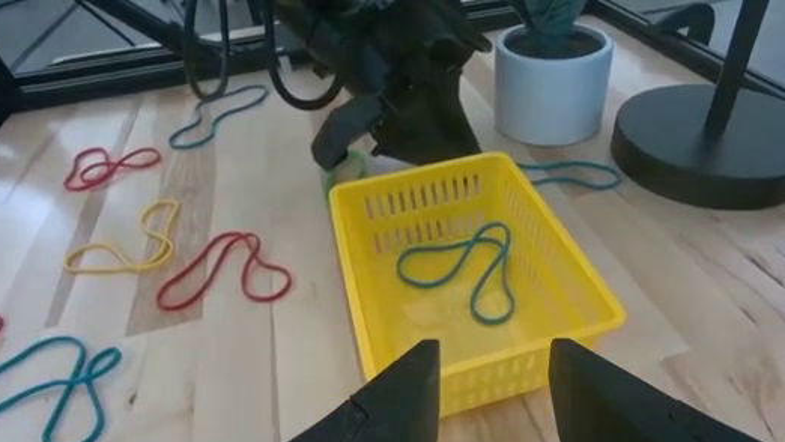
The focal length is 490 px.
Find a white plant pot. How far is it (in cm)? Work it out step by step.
Pixel: (549, 90)
Opposite edges: (495, 84), (606, 84)
Size in the image = 606 - 495 = 111 px
Real size: about 9.2 cm
Depth = focal length * real size / size in the image = 490 * 9.2 / 111 = 40.6 cm
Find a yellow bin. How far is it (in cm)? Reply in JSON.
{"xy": [423, 205], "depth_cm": 31.2}
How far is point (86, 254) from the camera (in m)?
0.355
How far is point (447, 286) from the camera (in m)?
0.308
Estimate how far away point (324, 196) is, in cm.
39.2
